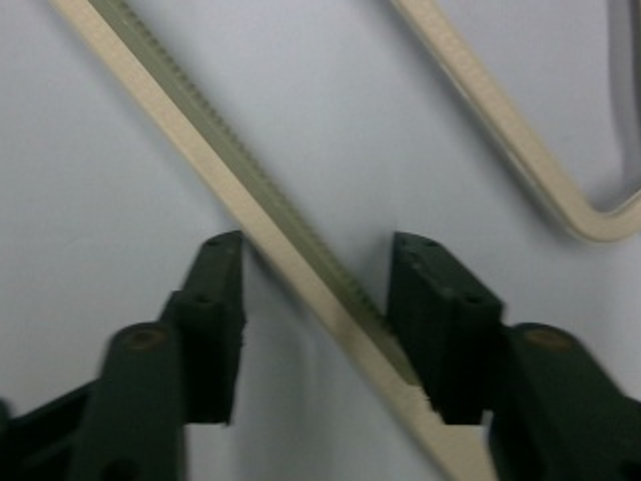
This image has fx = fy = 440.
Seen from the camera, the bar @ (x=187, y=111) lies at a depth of 9.7 centimeters.
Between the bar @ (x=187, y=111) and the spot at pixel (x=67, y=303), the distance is 5.6 centimeters.
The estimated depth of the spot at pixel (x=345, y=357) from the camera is 10.9 centimeters.
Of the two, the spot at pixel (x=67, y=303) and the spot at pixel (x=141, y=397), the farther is the spot at pixel (x=67, y=303).
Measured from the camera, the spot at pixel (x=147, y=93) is 9.5 centimeters away.
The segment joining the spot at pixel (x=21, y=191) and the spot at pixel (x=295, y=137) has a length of 6.7 centimeters.
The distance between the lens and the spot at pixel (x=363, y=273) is 10.7 centimeters.
